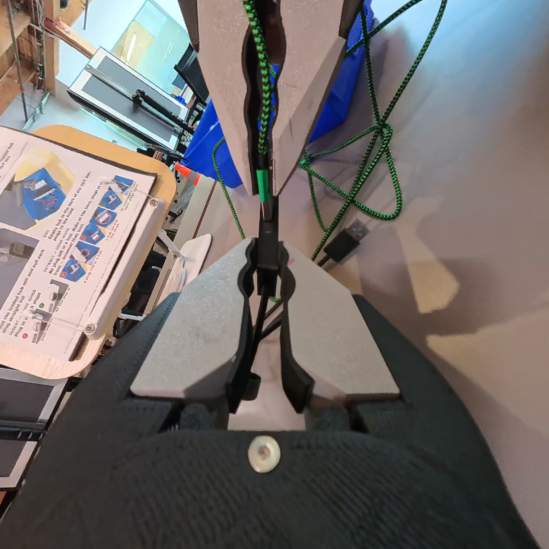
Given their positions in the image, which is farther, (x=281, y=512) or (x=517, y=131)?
(x=517, y=131)

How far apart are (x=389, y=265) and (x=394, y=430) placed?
0.487 ft

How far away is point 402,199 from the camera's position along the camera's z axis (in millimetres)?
202

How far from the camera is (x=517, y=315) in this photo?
0.129 metres

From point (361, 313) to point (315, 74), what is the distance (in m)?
0.095

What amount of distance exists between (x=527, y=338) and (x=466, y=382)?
0.033 metres

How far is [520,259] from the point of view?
0.444 ft

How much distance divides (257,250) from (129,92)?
3.355 feet

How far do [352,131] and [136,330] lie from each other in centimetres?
29.6

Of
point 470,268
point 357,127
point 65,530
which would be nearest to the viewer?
point 65,530

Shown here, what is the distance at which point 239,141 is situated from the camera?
0.392 ft

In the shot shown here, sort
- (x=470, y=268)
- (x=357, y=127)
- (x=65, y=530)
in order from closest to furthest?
(x=65, y=530) → (x=470, y=268) → (x=357, y=127)

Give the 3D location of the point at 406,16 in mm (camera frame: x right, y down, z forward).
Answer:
(146, -286, 292)

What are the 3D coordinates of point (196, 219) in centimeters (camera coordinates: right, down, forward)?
(-18.6, -13.3, 62.9)

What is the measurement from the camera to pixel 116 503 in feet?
0.145

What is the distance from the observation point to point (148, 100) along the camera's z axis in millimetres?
840

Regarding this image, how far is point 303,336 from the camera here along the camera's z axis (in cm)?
7.9

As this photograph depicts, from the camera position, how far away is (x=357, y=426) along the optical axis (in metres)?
0.062

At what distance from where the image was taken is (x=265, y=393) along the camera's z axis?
9.16 inches

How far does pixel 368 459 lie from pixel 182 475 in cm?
3.3

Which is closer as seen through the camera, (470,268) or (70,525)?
(70,525)

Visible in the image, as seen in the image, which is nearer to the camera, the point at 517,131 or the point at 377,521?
the point at 377,521

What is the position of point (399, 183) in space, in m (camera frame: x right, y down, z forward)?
(0.097, -0.072, 0.210)
